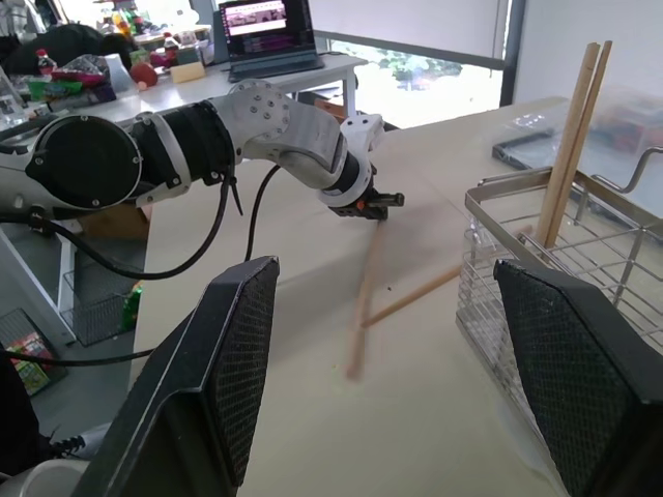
Checking: how far is the spot at pixel (251, 428) from my camera right now?
Answer:
Looks like 3.0 inches.
Estimate depth: the spot at pixel (295, 350).
Answer:
Maybe 15.1 inches.
Which object has the greater depth, the spot at pixel (206, 149) or the spot at pixel (592, 439)?
Answer:
the spot at pixel (206, 149)
I need the actual distance from the spot at pixel (220, 180) to the spot at pixel (295, 350), not the on-screen one.
Answer:
Approximately 6.7 inches.
